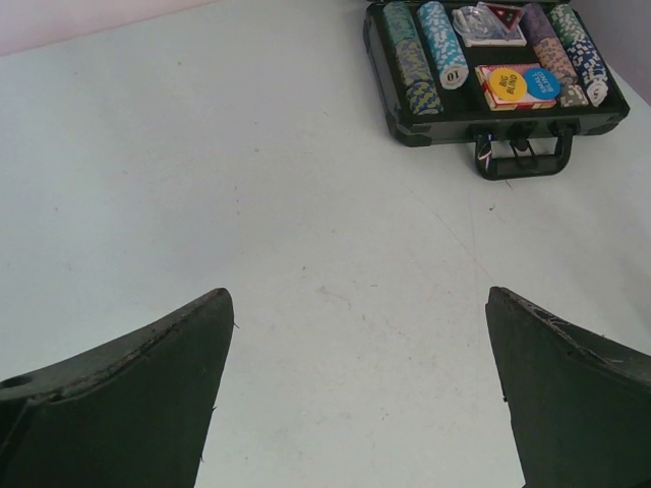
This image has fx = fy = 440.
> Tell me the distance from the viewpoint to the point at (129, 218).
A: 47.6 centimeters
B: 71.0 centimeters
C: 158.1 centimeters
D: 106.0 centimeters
A
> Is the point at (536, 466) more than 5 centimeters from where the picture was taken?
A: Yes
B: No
A
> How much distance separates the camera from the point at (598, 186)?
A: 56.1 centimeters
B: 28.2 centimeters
A
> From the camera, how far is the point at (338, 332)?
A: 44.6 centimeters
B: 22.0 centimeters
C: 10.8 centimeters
A
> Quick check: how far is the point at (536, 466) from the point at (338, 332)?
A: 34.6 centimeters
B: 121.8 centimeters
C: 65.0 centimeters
A
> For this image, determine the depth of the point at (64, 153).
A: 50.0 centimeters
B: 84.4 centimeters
A
